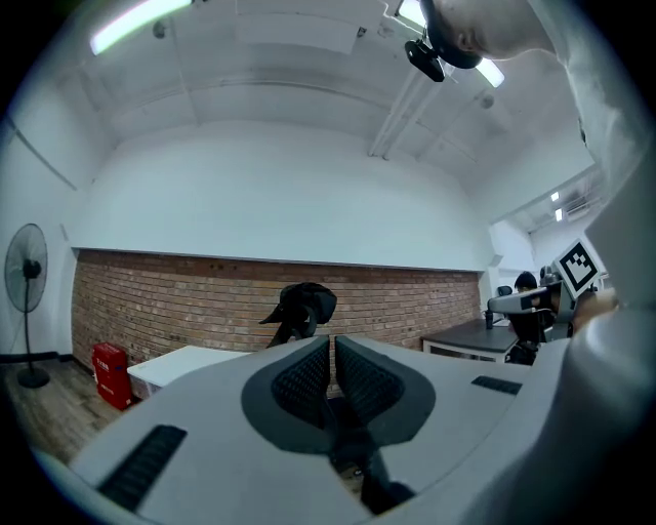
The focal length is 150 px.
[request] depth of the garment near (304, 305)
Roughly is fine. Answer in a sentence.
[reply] The z-distance from the camera to the garment near (304, 305) is 0.7m.
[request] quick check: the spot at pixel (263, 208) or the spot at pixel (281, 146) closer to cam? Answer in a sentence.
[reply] Out of the spot at pixel (263, 208) and the spot at pixel (281, 146), closest to the camera is the spot at pixel (263, 208).
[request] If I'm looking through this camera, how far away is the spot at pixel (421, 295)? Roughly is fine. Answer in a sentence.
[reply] The spot at pixel (421, 295) sits 1.4m from the camera.
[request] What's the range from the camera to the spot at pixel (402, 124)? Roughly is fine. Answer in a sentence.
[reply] The camera sees the spot at pixel (402, 124) at a depth of 1.2m.
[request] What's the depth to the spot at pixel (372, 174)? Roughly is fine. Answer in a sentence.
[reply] The spot at pixel (372, 174) appears at a camera distance of 1.5m.
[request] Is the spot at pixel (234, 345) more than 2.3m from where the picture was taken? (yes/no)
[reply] No.
